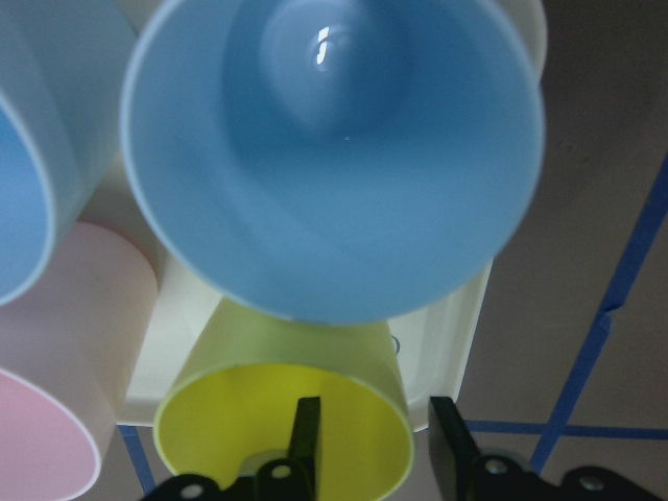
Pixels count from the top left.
> Where along the depth axis is the spot at (108, 201), counting from the camera? A rough figure will do. Reply in plain English.
The spot at (108, 201) appears at a camera distance of 19cm.
> Which one is less deep in the scene, the spot at (94, 470) or the spot at (172, 189)? Reply in plain English.
Of the spot at (94, 470) and the spot at (172, 189), the lower depth value goes to the spot at (172, 189).
> Need the closer of the spot at (548, 140) and the spot at (469, 271) to the camera. Reply in plain English.
Between the spot at (548, 140) and the spot at (469, 271), the one closer to the camera is the spot at (469, 271).
> depth from camera for the spot at (163, 416)
A rough figure will do. Reply in plain English.
The spot at (163, 416) is at a depth of 14cm.
> What is the distance between the camera and the spot at (640, 209)? A rough figure will do. Reply in plain English.
From where the picture was taken, the spot at (640, 209) is about 19cm away.
> Report the point-to-point distance between the spot at (640, 209) and the spot at (172, 189). A rough figure will do. Reply in plain English.
The vector from the spot at (640, 209) to the spot at (172, 189) has a length of 18cm.
